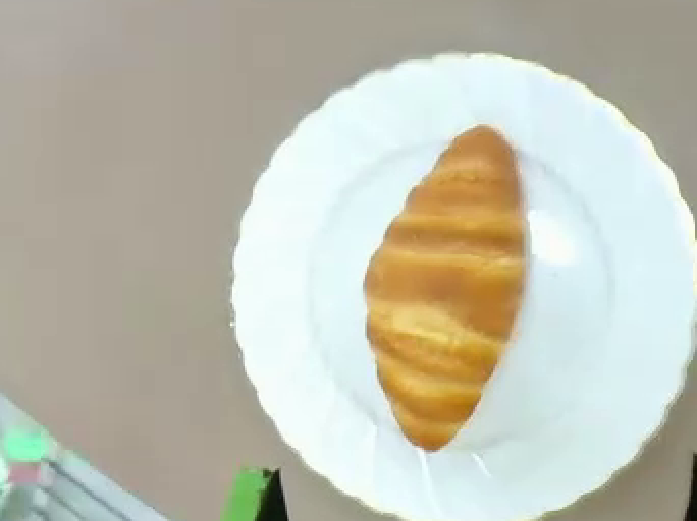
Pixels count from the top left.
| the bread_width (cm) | 6.7 |
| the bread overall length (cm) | 12.5 |
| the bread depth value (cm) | 30.6 |
